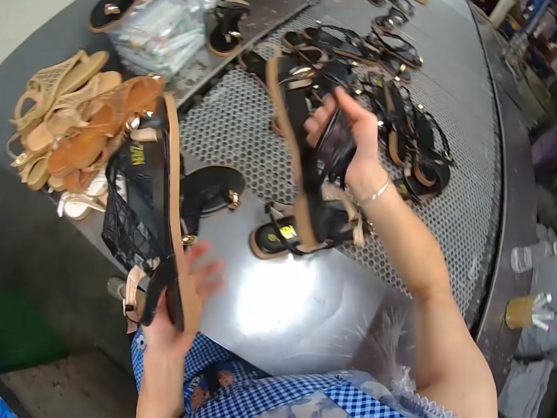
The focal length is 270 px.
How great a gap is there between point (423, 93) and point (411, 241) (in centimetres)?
60.1

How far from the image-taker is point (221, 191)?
0.43 m

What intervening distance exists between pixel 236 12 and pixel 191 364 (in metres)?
0.86

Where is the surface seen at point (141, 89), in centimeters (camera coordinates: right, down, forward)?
(-24.5, -22.2, 40.3)

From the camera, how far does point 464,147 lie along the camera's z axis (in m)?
0.63

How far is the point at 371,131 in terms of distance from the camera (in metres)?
0.28

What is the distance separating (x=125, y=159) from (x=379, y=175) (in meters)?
0.36

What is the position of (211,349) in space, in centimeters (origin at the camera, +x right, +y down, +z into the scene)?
(-12.6, 27.9, 46.0)

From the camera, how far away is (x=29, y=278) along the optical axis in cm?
90.1

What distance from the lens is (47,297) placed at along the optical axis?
883mm

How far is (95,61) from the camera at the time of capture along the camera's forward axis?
36.8 cm

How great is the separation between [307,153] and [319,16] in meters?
0.71

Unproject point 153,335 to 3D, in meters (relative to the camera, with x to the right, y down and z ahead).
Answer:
(-0.129, 0.135, 0.234)

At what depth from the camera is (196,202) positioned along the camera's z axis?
41.3 centimetres

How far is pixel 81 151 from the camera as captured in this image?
0.33m

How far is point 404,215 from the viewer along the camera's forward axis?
318mm
